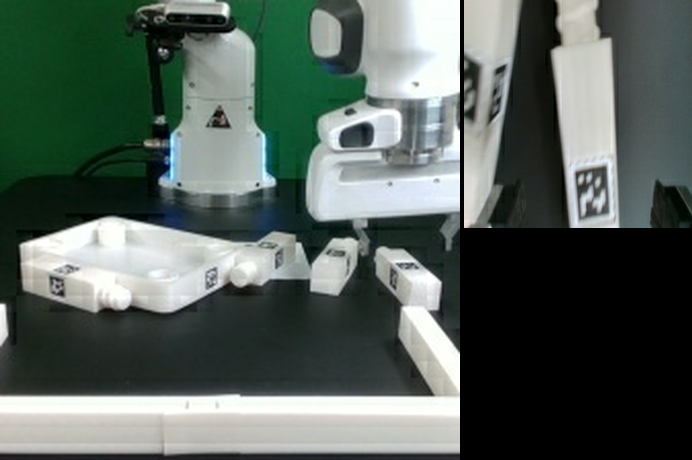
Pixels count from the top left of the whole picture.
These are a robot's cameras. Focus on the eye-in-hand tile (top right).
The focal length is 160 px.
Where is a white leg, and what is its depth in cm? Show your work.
Location: (584, 102)
Edge pixels: (560, 135), (614, 133)
Size in the image = √((614 − 560)² + (135 − 133)²) = 54 px
Real size ≈ 3.3 cm
Depth = focal length × real size ÷ size in the image = 160 × 3.3 ÷ 54 = 9.8 cm
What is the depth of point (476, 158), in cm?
9.9
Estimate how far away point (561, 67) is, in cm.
9.3
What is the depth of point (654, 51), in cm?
12.8
